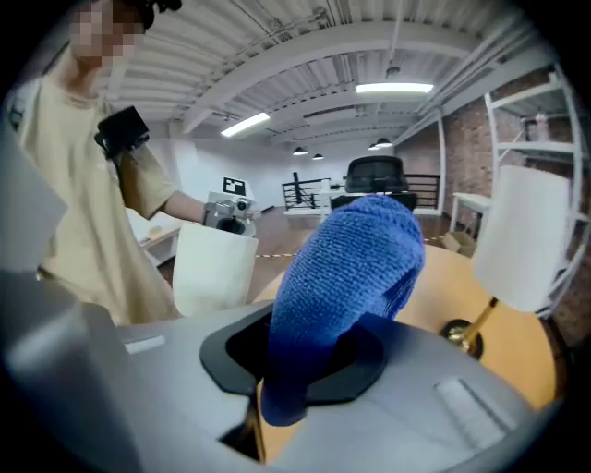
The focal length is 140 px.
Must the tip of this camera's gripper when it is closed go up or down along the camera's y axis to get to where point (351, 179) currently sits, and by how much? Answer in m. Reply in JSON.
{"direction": "up", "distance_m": 0.327}

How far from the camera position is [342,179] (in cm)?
259.2

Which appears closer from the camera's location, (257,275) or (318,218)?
(257,275)

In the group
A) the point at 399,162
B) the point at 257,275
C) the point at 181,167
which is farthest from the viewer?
the point at 181,167

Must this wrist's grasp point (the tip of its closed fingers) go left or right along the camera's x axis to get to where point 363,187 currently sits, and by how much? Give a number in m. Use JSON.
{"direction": "right", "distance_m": 0.349}

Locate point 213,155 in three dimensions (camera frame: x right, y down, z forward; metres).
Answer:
(-2.157, -1.984, 3.070)

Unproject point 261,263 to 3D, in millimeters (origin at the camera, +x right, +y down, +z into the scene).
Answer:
(-551, 515, 2156)

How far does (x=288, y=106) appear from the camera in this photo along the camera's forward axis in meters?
2.789

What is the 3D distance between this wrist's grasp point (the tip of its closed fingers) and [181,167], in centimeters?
362.6

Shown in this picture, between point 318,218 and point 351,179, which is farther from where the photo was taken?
point 318,218

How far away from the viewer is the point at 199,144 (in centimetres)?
263.9

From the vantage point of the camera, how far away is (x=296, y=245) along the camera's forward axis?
8.084ft

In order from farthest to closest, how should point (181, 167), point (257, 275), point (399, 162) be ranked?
1. point (181, 167)
2. point (257, 275)
3. point (399, 162)

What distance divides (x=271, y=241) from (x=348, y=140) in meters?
5.098

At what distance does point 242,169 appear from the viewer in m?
4.029

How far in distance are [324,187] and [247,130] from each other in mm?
2913

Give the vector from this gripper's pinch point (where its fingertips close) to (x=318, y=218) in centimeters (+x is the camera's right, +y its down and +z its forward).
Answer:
(57.4, -39.2, 347.2)

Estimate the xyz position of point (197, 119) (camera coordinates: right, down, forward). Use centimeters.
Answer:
(-186.2, -210.4, 185.6)

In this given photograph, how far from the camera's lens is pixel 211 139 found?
2.935 m

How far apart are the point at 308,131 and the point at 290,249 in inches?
181.29

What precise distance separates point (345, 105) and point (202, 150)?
11.710 ft

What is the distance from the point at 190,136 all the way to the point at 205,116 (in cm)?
90.7

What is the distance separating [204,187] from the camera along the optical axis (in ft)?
9.719

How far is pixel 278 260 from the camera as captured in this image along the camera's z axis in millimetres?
2159

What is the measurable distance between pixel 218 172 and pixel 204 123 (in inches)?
52.62

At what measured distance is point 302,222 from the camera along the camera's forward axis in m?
3.504
